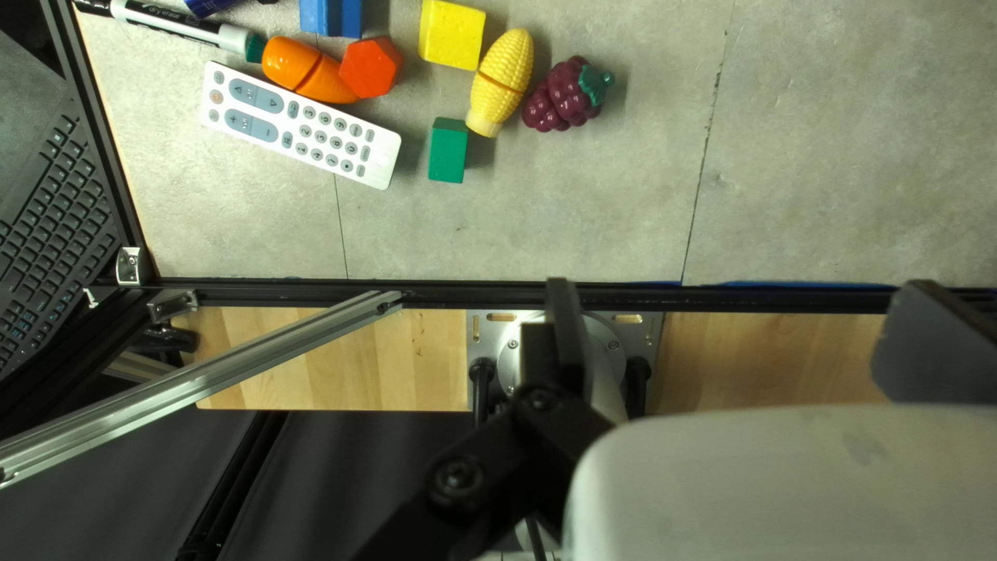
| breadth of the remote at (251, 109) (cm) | 4.6 |
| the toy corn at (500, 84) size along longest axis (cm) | 7.8 |
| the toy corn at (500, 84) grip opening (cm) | 3.5 |
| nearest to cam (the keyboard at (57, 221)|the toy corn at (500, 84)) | toy corn |
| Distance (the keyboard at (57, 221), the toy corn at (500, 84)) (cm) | 40.4 |
